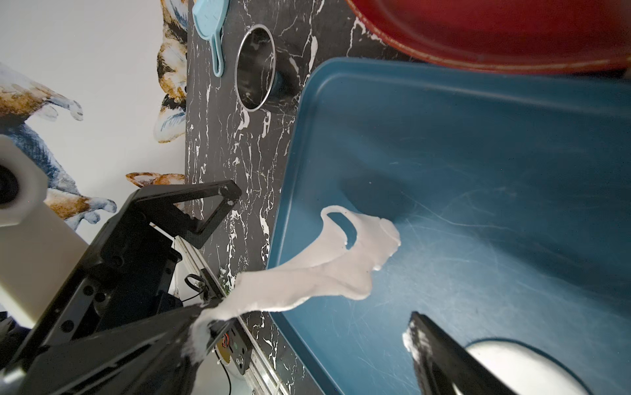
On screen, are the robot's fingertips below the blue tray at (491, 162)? Yes
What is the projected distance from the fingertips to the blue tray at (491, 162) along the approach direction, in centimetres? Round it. About 5cm
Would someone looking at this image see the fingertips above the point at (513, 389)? Yes
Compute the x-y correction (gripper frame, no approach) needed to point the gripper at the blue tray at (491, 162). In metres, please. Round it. 0.10m right, 0.05m up
